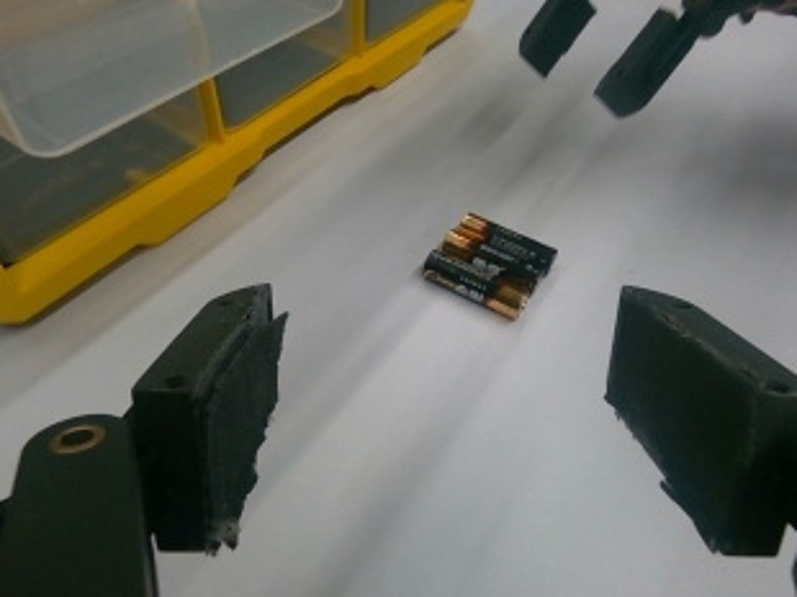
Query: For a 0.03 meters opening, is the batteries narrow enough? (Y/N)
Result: N.
